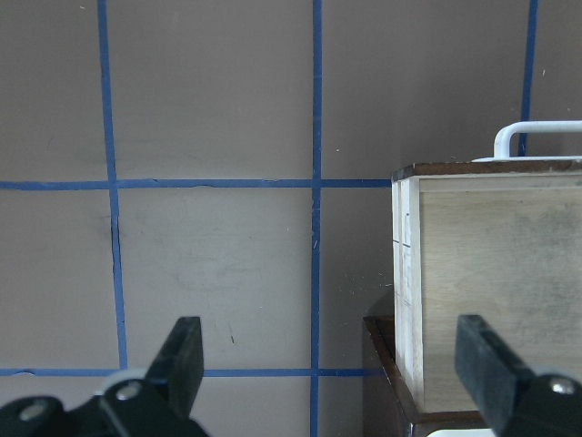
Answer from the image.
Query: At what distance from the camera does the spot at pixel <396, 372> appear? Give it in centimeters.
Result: 38.2
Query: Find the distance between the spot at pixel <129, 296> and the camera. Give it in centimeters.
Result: 51.4
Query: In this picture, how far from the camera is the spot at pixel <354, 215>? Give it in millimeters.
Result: 502
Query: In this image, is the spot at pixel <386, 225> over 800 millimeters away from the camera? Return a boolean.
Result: False
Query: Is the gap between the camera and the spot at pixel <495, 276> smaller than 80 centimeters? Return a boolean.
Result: True
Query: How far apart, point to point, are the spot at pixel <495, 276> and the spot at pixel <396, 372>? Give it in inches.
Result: 5.0
